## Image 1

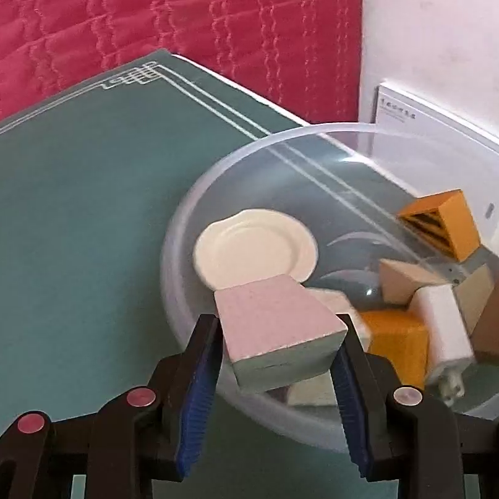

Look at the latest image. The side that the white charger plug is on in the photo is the right.
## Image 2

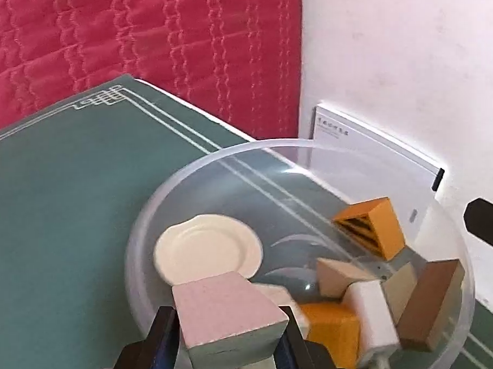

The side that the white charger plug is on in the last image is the right.
